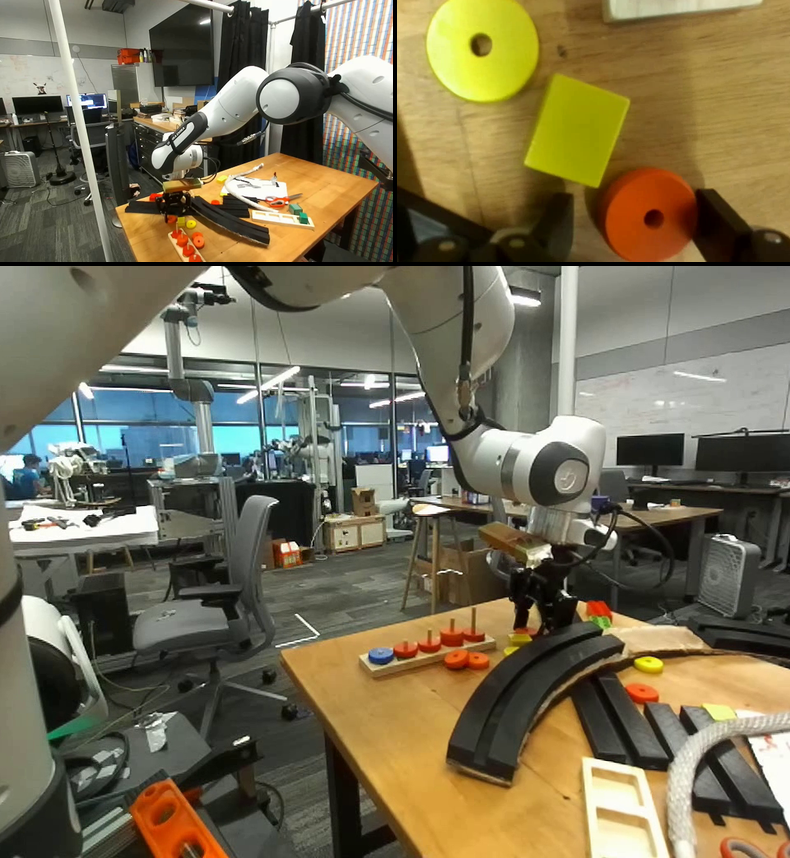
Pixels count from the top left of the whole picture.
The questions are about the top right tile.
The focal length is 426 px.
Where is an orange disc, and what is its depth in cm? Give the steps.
Location: (634, 218)
Endpoints: (602, 213), (697, 218)
Size in pixels = √((697 − 602)² + (218 − 213)²) = 95 px
Real size ≈ 3.6 cm
Distance = focal length × real size ÷ size in pixels = 426 × 3.6 ÷ 95 = 16.1 cm
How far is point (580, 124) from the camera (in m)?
0.139
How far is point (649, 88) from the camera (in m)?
0.158
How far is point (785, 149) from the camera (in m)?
0.168
